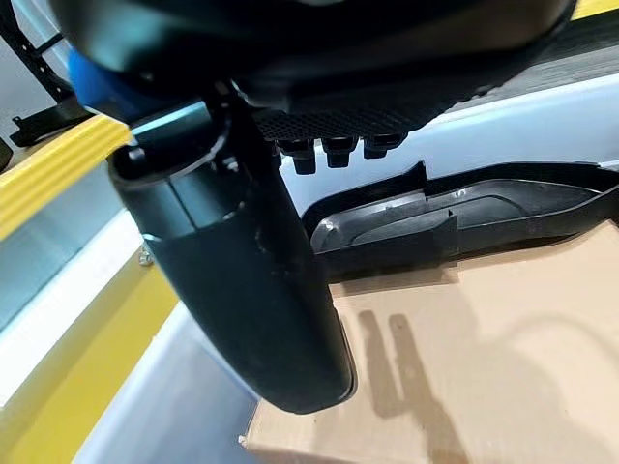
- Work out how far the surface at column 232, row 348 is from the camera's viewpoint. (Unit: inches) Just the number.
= 2.6
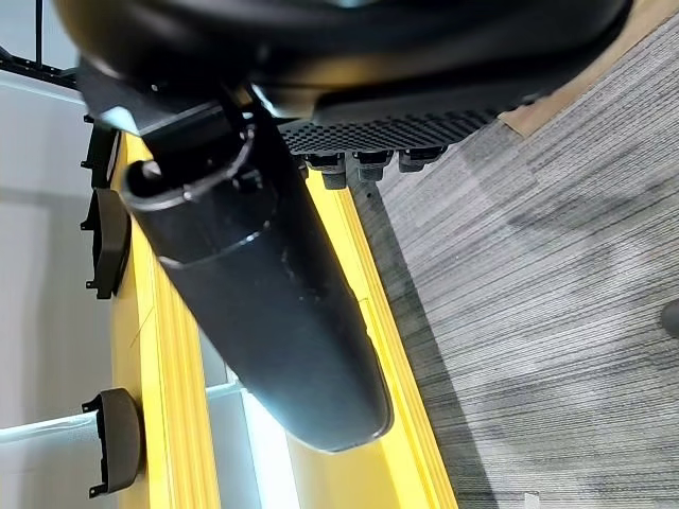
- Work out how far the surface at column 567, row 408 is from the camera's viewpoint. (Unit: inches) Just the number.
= 21.9
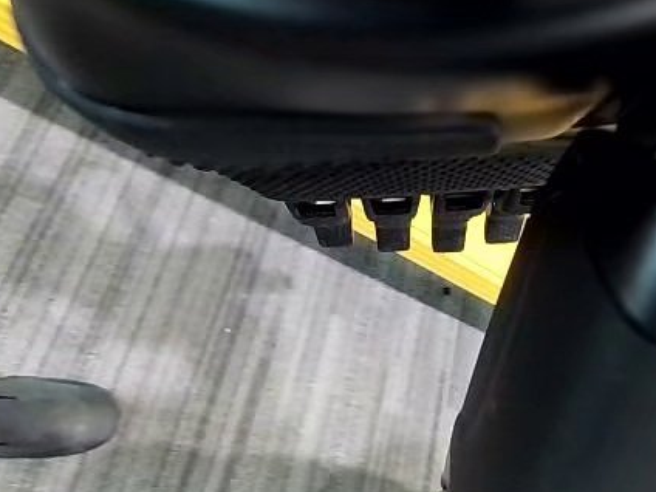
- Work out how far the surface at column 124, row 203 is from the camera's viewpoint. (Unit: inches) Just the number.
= 19.8
